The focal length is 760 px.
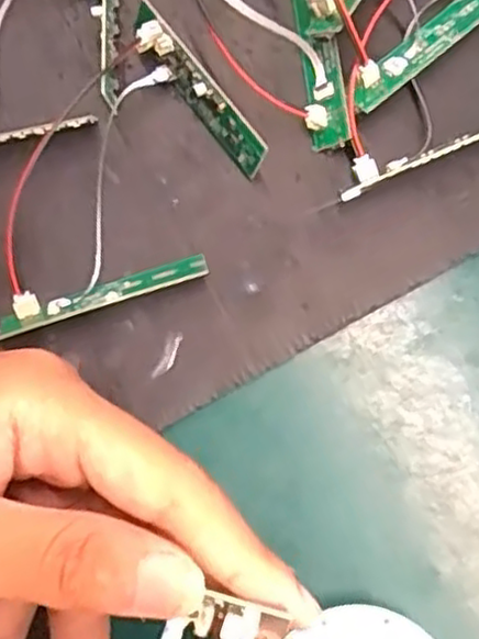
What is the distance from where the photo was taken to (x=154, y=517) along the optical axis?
0.178 metres

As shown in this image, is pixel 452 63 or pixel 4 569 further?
pixel 452 63

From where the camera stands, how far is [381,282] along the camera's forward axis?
0.971 feet

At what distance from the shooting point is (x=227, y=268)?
0.298 m

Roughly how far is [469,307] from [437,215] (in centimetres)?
3.9

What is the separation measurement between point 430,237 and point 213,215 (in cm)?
8.6

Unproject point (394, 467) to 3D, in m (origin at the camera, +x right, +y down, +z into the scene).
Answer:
(0.059, 0.056, 0.293)

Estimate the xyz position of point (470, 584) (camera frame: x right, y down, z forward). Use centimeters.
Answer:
(8.6, 9.8, 28.8)

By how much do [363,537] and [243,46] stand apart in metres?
0.201

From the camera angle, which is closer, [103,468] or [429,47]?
[103,468]

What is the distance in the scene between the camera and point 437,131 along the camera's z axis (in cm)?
29.4

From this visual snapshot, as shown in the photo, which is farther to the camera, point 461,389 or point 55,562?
point 461,389

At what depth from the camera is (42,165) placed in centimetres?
30.6

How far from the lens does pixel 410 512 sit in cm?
29.1

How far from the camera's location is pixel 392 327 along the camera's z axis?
30.0 cm

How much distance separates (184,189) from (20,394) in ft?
0.483

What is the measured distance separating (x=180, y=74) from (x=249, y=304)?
0.316 feet

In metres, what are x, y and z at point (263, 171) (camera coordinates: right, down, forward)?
(0.009, -0.059, 0.300)

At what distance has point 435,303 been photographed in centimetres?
30.0

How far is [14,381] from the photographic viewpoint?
0.181 m

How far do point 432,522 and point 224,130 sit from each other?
171 mm
